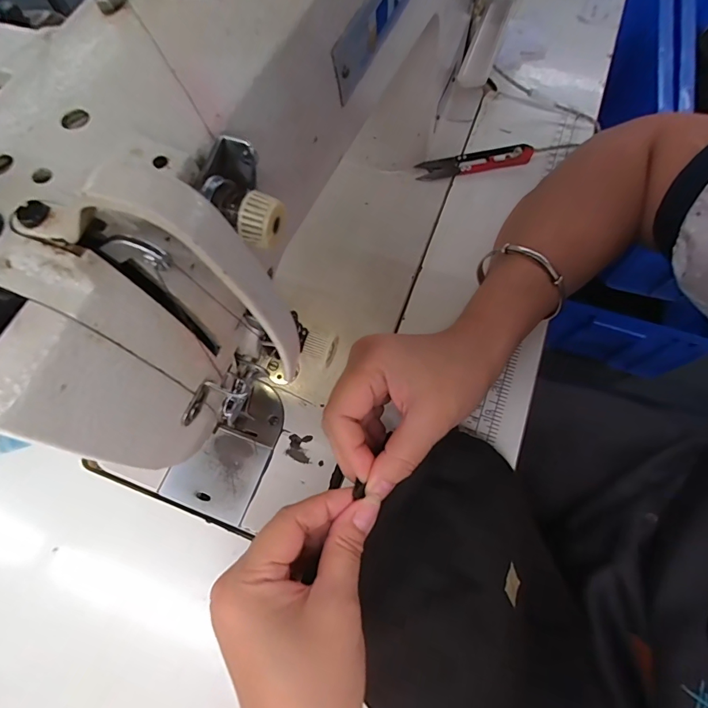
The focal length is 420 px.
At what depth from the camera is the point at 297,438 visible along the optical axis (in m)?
0.307

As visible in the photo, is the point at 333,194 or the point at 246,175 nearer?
the point at 246,175

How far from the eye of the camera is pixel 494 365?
0.841 ft

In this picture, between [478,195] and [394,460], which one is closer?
[394,460]

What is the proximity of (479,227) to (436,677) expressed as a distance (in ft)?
1.086

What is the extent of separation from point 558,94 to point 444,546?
64.8 centimetres

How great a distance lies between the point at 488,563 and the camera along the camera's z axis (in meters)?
0.270

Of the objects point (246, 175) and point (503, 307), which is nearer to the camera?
point (246, 175)

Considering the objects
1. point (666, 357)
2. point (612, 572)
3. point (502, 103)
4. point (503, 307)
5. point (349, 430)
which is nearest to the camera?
point (349, 430)

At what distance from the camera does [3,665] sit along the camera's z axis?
0.270 meters

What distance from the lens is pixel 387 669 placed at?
0.225 meters

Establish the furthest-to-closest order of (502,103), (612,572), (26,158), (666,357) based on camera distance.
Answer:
(666,357)
(502,103)
(612,572)
(26,158)

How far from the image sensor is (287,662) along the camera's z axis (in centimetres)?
18.1

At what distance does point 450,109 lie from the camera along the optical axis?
0.414m

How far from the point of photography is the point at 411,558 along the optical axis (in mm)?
254

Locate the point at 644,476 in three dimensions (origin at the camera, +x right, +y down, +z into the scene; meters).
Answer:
(0.290, 0.123, 0.417)

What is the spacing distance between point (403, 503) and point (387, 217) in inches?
9.59

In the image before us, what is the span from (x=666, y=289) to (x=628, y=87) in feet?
1.163

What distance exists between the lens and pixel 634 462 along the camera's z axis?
43.8 cm

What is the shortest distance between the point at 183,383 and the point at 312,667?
0.451 feet

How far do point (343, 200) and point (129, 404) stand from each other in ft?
0.973

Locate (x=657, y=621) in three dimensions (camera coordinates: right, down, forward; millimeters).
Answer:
(207, 183, 286)

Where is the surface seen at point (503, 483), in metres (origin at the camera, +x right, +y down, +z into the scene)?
(0.103, 0.089, 0.287)
